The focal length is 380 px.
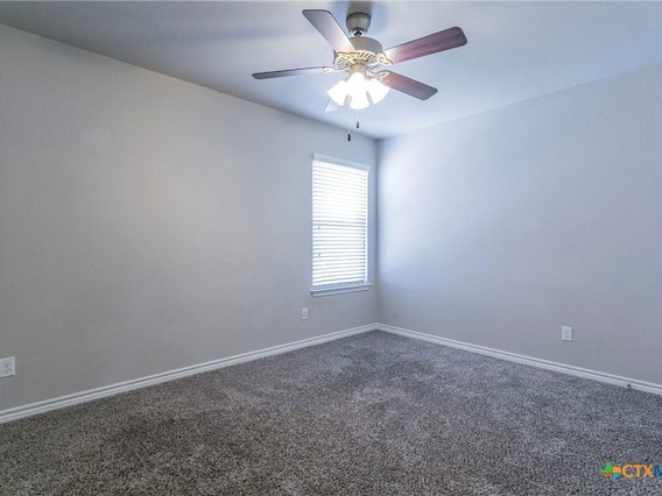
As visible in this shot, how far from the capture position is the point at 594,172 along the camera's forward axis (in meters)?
3.05

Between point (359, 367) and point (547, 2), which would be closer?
point (547, 2)

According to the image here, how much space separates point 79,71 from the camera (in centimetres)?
257

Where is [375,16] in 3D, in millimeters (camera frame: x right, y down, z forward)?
(251, -1300, 2162)

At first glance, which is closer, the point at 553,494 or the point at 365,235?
the point at 553,494

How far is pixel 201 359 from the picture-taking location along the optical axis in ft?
10.5

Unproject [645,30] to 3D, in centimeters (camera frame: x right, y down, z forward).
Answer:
(188, -130, 232)

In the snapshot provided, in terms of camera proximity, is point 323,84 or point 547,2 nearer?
point 547,2

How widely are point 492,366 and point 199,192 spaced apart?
9.61 ft

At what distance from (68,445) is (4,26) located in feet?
8.09

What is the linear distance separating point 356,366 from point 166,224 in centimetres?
197

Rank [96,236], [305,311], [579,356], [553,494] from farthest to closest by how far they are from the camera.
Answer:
[305,311], [579,356], [96,236], [553,494]

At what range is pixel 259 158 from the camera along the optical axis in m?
3.57

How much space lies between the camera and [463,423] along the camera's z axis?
7.61 feet

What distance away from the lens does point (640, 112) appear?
2.83m

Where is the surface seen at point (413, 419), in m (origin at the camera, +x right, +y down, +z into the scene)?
(0.50, 1.05, 2.36)

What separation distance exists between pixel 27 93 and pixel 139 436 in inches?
86.4

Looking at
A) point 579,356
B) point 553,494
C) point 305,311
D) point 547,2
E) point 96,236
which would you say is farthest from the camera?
point 305,311

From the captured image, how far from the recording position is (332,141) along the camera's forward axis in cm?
420

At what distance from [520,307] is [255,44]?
3.07 metres

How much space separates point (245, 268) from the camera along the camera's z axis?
349cm

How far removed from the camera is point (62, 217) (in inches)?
99.1

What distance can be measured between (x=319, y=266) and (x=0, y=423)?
2.75m
